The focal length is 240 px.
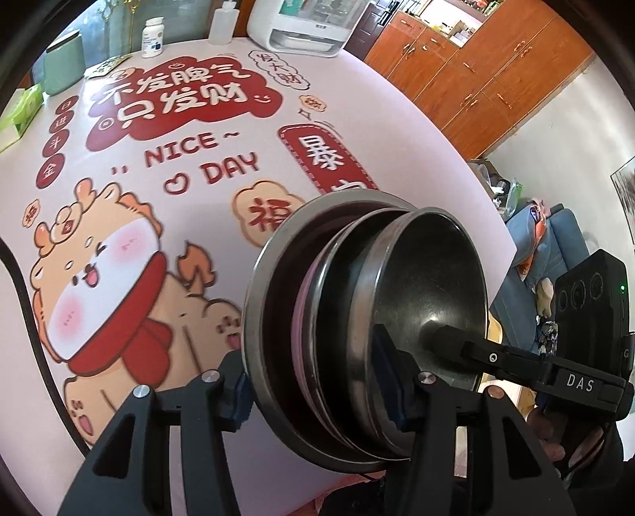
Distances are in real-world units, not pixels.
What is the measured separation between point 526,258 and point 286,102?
4.841 ft

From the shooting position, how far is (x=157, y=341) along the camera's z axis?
0.537ft

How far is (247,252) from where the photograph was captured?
22.3 centimetres

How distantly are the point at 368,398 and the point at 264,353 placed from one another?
0.042 meters

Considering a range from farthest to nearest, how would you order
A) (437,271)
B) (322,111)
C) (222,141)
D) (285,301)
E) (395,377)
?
(322,111), (222,141), (437,271), (285,301), (395,377)

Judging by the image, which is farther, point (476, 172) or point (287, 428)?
point (476, 172)

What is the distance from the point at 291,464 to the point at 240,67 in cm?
61.9

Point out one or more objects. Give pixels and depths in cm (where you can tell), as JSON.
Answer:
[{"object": "white appliance", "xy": [301, 28]}, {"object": "green canister", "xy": [64, 64]}, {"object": "tissue box", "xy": [20, 111]}, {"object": "printed table cover", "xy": [178, 167], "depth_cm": 22.6}, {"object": "pill bottle", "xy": [152, 38]}, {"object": "squeeze bottle", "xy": [222, 20]}]

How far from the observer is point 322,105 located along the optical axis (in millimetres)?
371

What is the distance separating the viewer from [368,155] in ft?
1.161

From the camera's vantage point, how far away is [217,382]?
72 mm

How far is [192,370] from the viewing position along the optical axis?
167 mm

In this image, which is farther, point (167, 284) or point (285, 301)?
point (167, 284)

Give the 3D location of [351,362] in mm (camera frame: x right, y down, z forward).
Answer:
(13, 33, 83)

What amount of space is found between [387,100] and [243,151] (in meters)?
0.459

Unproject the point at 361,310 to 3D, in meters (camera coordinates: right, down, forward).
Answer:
(0.016, 0.014, 0.084)

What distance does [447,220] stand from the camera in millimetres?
114

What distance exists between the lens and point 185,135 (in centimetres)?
24.3
